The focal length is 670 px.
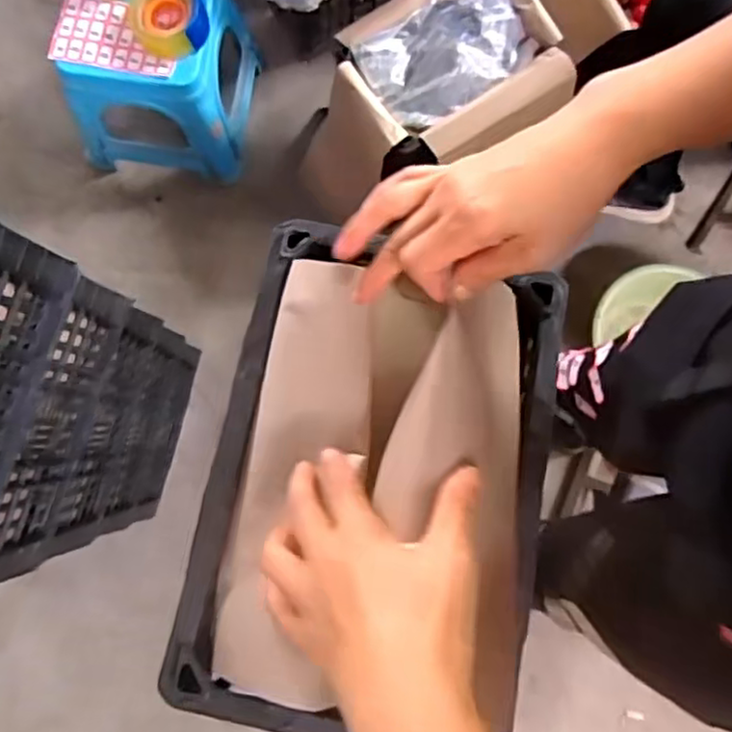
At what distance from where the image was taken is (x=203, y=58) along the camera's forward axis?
3.427 feet

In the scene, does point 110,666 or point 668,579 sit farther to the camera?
point 110,666

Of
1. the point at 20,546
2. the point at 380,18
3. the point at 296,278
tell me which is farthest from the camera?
the point at 380,18

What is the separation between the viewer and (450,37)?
1007mm

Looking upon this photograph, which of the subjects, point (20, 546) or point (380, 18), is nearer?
point (20, 546)

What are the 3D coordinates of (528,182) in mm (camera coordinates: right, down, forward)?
(79, -90, 325)

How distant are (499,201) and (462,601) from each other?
0.186m

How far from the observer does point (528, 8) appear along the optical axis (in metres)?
1.006

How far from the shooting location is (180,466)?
3.978 feet

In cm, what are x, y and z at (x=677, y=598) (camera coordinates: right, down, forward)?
(19.0, 14.0, 43.7)

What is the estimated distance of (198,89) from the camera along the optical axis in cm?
104.8

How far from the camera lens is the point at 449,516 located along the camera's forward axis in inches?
13.45

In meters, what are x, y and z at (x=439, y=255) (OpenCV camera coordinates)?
(0.037, -0.056, 0.338)

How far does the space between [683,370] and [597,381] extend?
23.8cm

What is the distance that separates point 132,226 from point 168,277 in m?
0.122

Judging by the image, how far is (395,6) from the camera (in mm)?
1015

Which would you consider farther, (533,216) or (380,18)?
(380,18)

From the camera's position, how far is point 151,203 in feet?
4.082

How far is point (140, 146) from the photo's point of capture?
116.4 centimetres

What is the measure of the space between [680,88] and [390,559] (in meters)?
0.265

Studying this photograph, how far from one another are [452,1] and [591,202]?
0.821m

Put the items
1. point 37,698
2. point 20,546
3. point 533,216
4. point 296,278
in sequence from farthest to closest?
1. point 37,698
2. point 20,546
3. point 296,278
4. point 533,216

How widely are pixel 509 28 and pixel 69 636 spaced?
123.7 centimetres
